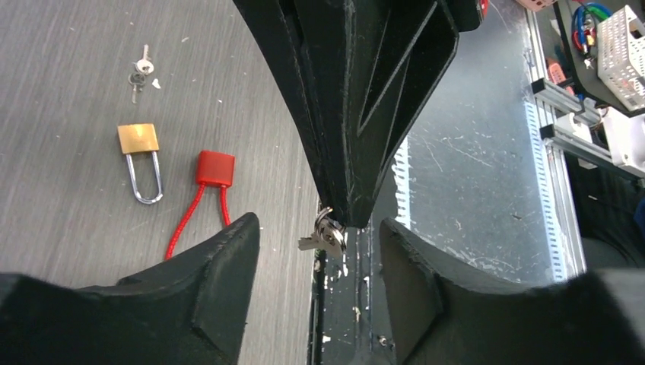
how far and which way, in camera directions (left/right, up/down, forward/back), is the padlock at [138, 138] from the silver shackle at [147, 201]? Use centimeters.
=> left: 0.8 centimetres, up: 5.6 centimetres, forward: 0.0 centimetres
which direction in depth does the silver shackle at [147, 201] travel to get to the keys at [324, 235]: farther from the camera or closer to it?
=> closer
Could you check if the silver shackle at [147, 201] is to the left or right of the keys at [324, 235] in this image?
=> left
